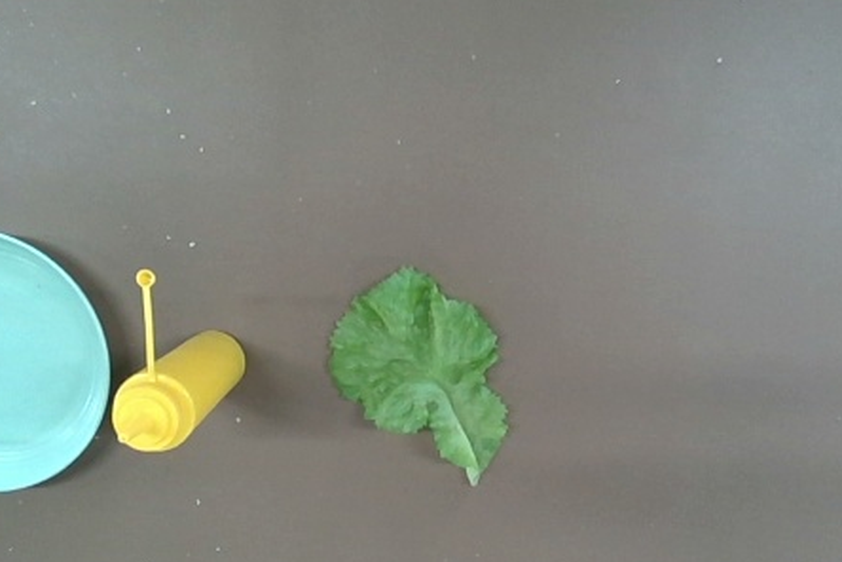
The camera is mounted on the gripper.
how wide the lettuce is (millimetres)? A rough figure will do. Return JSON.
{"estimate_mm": 147}
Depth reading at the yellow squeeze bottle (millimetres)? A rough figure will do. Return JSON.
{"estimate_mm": 411}
